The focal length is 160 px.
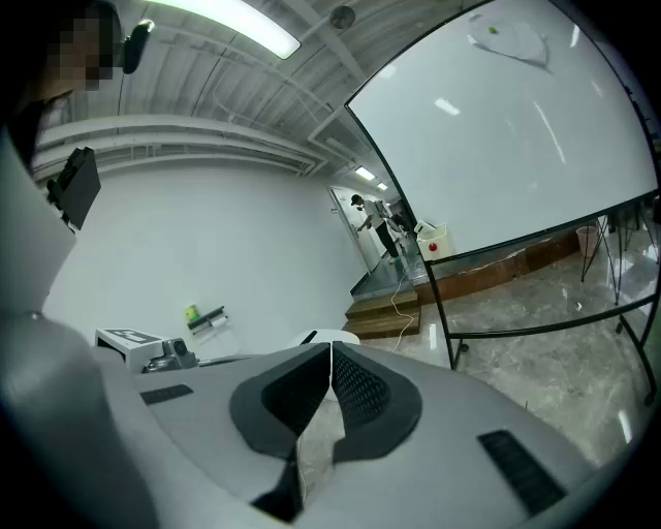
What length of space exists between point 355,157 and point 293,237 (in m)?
2.349

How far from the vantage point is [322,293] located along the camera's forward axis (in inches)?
76.73

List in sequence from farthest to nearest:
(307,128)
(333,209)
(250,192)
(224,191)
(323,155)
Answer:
(333,209)
(323,155)
(307,128)
(250,192)
(224,191)

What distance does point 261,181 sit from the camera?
1747 mm

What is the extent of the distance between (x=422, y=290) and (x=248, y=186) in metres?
2.388

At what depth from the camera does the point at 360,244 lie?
127.21 inches

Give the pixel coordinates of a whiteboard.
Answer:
[517,133]

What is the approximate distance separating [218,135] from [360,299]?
2.683m

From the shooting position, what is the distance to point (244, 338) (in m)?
1.087

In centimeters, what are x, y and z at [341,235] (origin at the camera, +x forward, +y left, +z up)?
(278.7, -17.6, 53.4)

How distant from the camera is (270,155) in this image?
5.902 feet

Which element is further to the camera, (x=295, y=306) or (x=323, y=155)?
(x=323, y=155)

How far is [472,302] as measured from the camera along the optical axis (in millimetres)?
1269

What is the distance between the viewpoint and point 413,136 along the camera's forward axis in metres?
0.479

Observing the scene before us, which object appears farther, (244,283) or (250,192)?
(250,192)

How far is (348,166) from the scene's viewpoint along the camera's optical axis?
3.133 meters

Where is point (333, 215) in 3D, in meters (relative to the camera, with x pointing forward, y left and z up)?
(2.810, -0.027, 0.909)

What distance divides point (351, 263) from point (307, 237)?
1.013m
